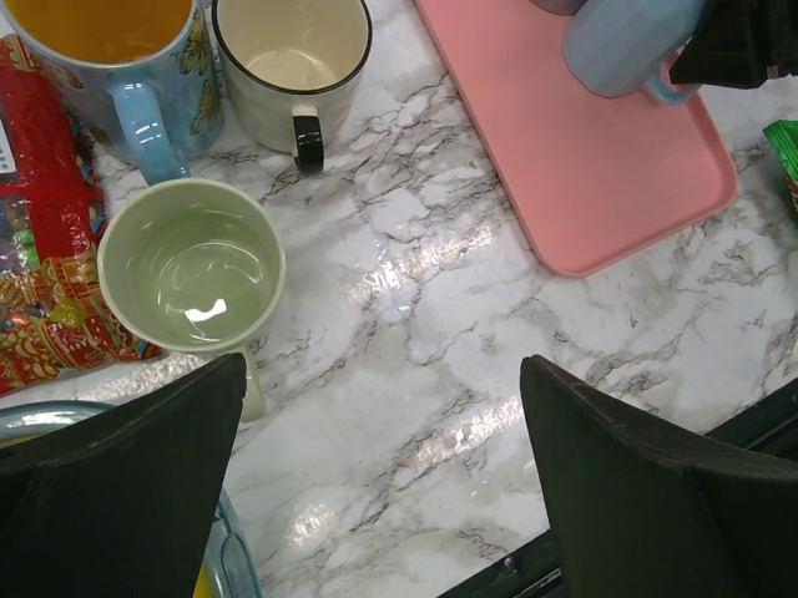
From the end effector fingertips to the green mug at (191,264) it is 0.221 m.
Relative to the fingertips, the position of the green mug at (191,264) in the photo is higher.
